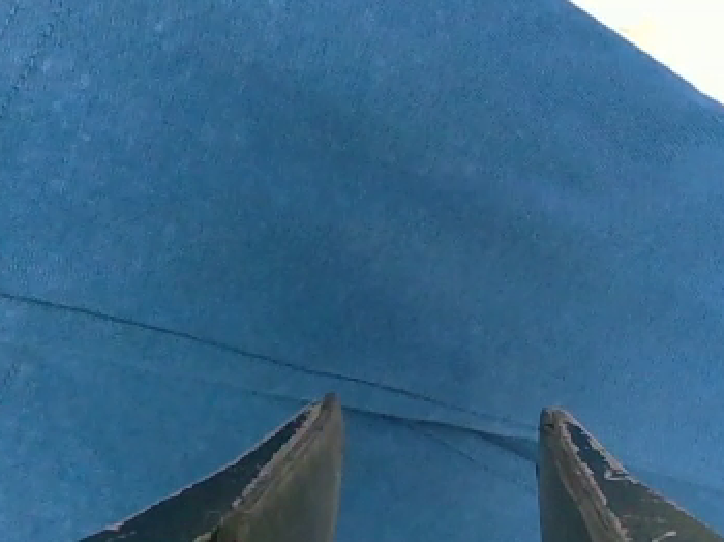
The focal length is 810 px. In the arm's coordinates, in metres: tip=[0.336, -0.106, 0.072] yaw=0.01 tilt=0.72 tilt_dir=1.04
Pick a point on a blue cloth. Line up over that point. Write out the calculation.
Blue cloth: at (199, 137)
Spot straight below the gripper: (355, 342)
Offset right in the image ~ -0.033 m
Offset up in the image ~ 0.048 m
Image right, in the arm's axes = (cos(yaw), sin(yaw)) = (cos(0.01), sin(0.01)) = (1.000, 0.010)
Image up, in the arm's axes = (-sin(yaw), cos(yaw)) = (-0.010, 1.000)
Move = offset right * image right + offset up * image up = -0.033 * (1.000, 0.010) + 0.048 * (-0.010, 1.000) = (-0.033, 0.048) m
Target = tip + move = (0.336, -0.106) + (-0.033, 0.048) = (0.303, -0.058) m
Length of the move = sqrt((-0.033)**2 + 0.048**2) = 0.058 m
Already lined up (within 0.02 m)? 0.058 >= 0.02, so no
